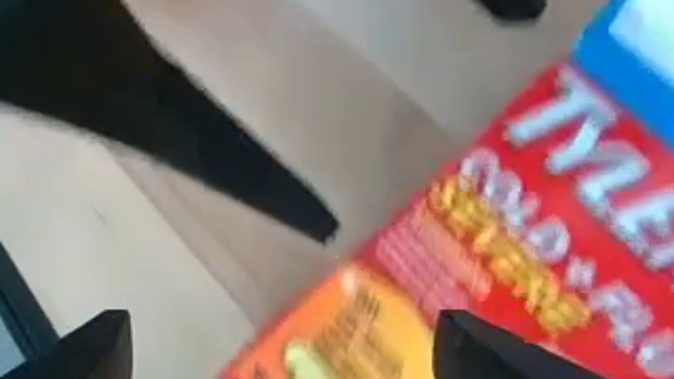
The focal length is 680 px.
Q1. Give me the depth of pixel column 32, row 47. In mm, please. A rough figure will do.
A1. 81 millimetres

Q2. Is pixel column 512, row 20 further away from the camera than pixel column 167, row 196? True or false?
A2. False

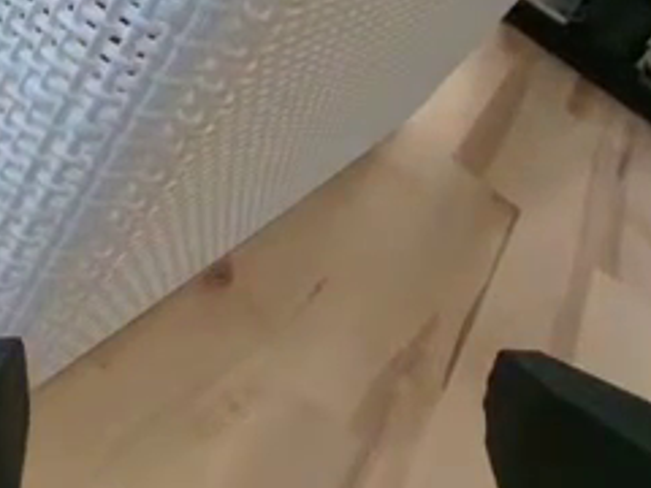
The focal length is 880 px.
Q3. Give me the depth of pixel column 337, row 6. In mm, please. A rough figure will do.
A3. 181 millimetres

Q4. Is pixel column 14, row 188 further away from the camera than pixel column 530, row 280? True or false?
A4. False

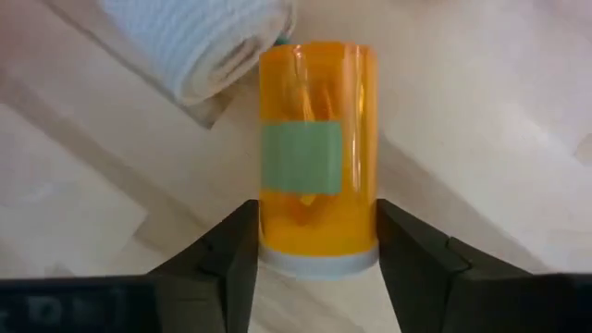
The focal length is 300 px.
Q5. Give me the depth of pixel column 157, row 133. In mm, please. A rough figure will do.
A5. 126 millimetres

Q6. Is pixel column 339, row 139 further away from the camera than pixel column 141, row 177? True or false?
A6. False

